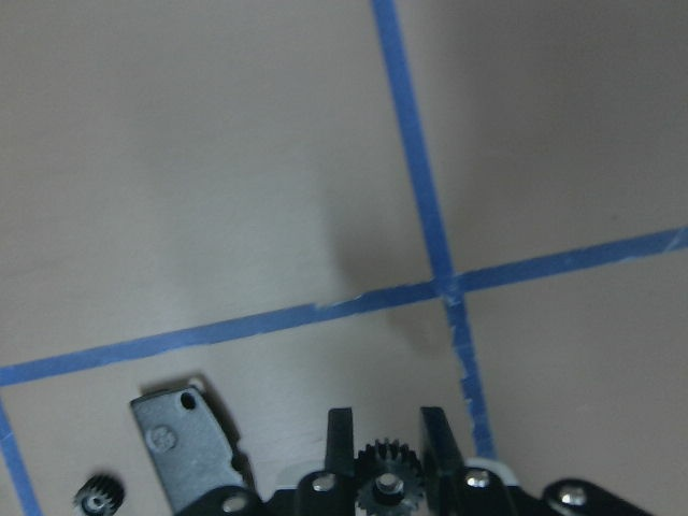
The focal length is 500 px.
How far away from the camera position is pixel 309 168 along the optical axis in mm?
228

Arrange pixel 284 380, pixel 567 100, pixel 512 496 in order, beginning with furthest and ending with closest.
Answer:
pixel 284 380 > pixel 567 100 > pixel 512 496

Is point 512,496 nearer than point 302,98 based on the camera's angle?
Yes

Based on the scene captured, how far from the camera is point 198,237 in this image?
0.24 m

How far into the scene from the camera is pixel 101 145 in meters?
0.23

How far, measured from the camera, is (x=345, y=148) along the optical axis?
0.23 meters

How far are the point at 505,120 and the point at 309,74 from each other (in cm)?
8.9

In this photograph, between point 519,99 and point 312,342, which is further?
point 312,342

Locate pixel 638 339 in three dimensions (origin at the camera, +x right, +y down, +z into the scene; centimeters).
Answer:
(13.7, 3.7, 23.4)

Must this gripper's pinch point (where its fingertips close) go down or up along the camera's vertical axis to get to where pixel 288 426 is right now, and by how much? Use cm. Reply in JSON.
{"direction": "down", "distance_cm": 2.6}

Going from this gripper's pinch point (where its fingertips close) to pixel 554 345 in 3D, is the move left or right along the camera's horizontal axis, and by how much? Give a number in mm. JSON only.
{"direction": "right", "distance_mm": 86}

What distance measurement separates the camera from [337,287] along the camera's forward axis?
23.7cm

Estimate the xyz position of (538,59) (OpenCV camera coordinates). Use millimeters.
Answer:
(83, -87, 215)

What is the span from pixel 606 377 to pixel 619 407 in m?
0.02

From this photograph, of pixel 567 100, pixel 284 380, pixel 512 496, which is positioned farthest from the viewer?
pixel 284 380

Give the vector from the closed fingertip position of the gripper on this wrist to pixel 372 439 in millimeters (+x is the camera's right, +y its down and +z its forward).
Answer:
(0, 32, 89)

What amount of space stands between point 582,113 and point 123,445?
0.27m

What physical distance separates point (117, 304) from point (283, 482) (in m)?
0.12

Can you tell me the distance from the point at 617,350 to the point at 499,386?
0.188ft

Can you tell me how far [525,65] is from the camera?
0.22 meters

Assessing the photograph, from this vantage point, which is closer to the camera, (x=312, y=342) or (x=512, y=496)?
(x=512, y=496)

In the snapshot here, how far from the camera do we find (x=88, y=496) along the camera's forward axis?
0.25 meters

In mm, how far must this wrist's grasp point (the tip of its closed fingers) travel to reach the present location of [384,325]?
83

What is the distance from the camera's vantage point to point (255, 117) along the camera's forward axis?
0.23 m

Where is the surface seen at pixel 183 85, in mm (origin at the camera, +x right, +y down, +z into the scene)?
(-74, -79, 225)

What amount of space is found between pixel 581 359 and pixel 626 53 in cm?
13.8

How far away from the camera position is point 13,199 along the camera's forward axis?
237 mm
